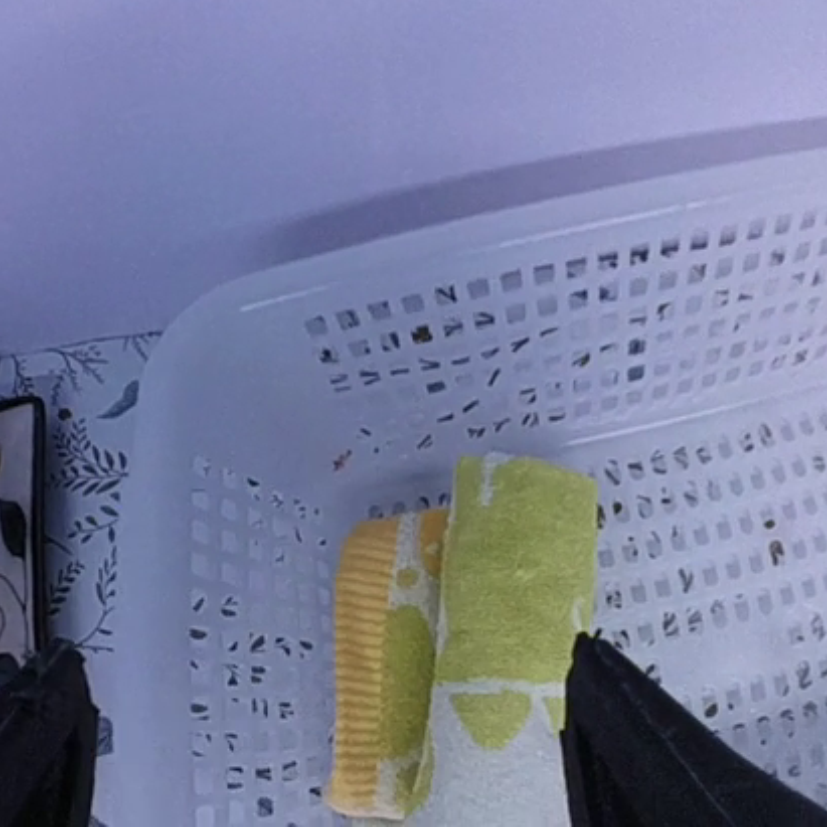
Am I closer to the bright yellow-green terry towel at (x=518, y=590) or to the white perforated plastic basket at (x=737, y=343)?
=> bright yellow-green terry towel
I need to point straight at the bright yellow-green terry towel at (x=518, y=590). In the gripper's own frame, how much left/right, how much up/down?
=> right: 2.2 inches, then down: 2.3 inches
